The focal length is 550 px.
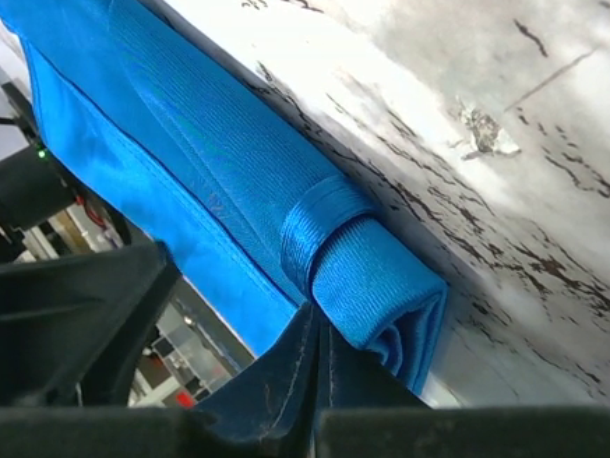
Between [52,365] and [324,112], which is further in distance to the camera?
[52,365]

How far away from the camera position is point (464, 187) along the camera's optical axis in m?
0.081

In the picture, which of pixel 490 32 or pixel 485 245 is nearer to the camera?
pixel 490 32

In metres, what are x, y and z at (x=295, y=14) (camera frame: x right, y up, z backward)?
(-0.001, 0.035, -0.091)

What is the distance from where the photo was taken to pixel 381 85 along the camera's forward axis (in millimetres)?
83

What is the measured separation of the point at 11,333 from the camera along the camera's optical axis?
10.28 inches

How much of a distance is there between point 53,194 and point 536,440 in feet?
1.704

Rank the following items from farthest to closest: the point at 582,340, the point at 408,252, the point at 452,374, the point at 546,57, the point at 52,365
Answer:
the point at 52,365, the point at 452,374, the point at 408,252, the point at 582,340, the point at 546,57

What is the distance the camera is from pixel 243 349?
1.235 ft

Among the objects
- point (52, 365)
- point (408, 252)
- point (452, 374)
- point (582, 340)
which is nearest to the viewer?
point (582, 340)

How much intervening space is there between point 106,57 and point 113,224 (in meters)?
0.314

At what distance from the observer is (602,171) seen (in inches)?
2.32

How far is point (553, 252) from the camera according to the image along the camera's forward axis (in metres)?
0.073

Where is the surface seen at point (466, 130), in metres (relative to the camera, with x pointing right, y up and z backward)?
(0.022, 0.013, -0.073)

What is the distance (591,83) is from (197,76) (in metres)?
0.091

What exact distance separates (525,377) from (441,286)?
0.024m

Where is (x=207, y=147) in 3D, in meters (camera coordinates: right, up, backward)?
(-0.022, 0.018, -0.126)

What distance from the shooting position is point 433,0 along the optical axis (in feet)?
0.213

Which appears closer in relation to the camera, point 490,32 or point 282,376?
point 490,32

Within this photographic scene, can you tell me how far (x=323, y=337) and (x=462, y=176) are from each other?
50 millimetres

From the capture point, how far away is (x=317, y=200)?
0.344 ft

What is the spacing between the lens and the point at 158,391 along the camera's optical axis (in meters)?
2.073

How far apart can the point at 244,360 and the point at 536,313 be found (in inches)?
12.81
